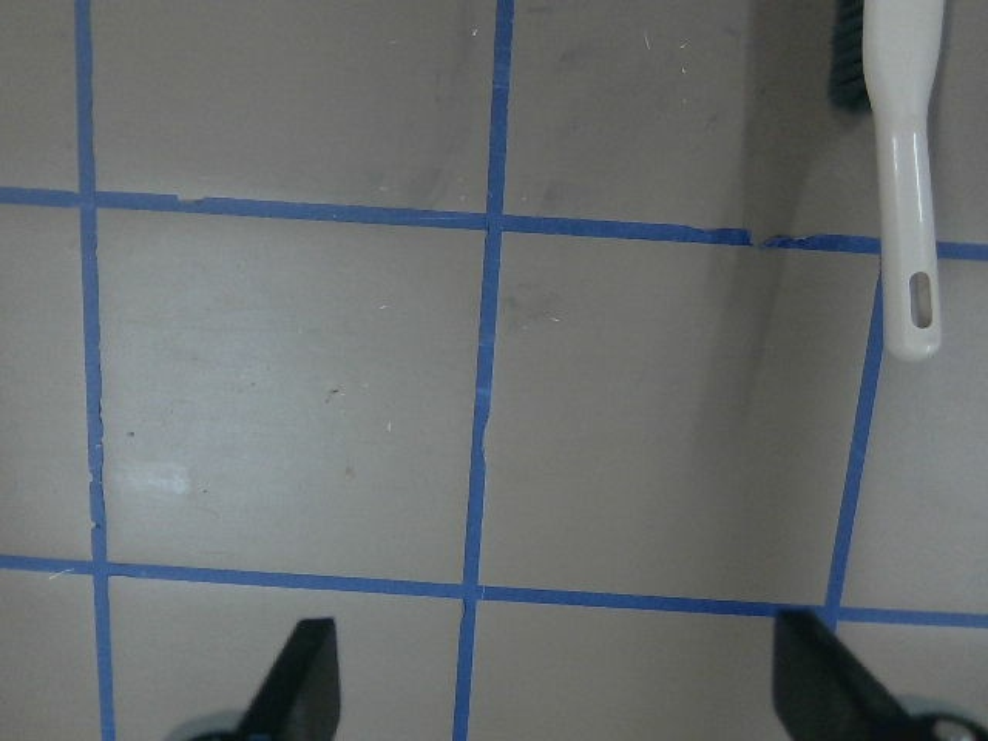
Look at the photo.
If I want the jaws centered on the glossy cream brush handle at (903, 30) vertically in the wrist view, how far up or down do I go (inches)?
8.1 inches up
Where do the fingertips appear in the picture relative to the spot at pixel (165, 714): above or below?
Above
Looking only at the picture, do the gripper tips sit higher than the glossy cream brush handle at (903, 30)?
No
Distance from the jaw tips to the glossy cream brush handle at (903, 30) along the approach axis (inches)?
Roughly 8.5 inches
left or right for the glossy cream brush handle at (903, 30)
Right
